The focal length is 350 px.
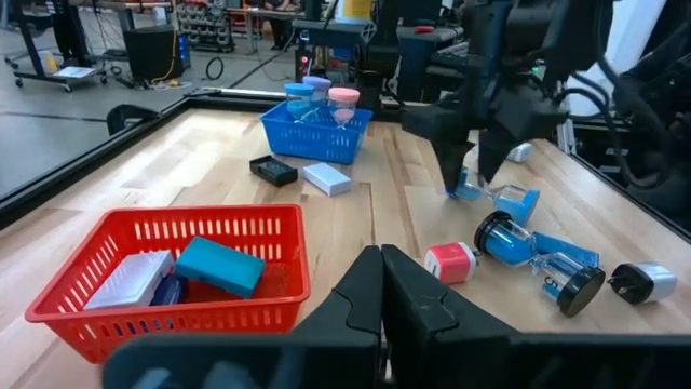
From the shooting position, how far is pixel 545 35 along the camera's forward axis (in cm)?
28.9

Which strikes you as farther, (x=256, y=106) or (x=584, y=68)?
(x=256, y=106)

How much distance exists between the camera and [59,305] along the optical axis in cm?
20.6

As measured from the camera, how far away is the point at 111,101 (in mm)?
3340

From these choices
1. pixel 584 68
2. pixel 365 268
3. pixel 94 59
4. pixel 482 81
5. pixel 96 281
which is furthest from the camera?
pixel 94 59

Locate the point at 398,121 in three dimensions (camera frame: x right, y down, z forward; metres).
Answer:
(0.103, -0.155, 0.715)

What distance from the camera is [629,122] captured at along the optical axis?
746mm

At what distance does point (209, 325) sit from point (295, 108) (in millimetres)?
362

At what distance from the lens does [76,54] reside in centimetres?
365.1

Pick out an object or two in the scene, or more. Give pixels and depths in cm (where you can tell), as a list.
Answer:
- red bin (173, 275): 26.5 cm
- black-capped timer (536, 251)
- teal block (219, 265): 27.1 cm

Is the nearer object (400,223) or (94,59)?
(400,223)

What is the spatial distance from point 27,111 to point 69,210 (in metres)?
3.629

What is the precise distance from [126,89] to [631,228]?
4447 mm

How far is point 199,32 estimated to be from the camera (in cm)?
482.6

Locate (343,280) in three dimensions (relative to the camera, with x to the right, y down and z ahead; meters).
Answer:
(-0.001, 0.019, 0.080)

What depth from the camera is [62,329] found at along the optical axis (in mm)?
191

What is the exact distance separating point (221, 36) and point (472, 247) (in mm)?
5515

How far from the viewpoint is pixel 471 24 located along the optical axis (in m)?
0.362
